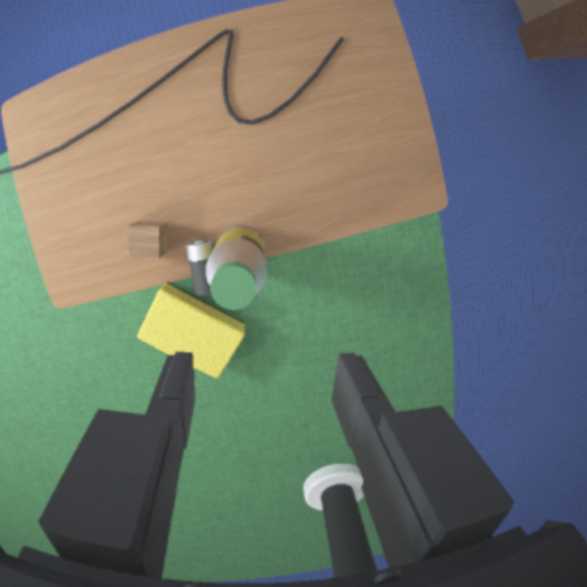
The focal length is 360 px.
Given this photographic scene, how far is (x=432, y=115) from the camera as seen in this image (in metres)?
1.00

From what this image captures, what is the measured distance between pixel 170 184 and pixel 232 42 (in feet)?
0.52

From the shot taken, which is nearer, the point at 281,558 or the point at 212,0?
the point at 281,558

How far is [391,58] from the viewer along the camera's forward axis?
0.31 metres

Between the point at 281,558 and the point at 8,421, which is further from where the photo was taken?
the point at 281,558

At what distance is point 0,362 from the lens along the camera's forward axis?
37.5 centimetres

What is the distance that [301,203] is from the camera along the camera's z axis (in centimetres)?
34.8

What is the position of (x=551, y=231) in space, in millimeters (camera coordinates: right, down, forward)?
(1049, -201, 1181)

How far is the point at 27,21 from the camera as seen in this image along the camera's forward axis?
72.7 cm

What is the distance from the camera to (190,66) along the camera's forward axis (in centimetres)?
29.1

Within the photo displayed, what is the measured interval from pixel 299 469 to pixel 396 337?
0.747 ft

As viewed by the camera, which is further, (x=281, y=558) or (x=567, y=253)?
(x=567, y=253)

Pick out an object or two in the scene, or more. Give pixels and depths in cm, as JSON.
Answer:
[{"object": "cube", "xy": [148, 239], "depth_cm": 31.3}, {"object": "sponge", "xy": [192, 329], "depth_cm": 34.7}, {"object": "battery", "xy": [198, 265], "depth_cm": 33.2}, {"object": "bottle", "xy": [234, 274], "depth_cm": 23.0}]

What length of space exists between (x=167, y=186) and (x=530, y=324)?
59.56 inches

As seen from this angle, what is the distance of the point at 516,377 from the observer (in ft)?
4.54

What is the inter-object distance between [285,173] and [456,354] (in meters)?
1.21

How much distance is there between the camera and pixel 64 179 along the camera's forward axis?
0.31 meters

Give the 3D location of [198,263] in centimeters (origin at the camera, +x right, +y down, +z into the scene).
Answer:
(-9.0, -2.7, 33.1)
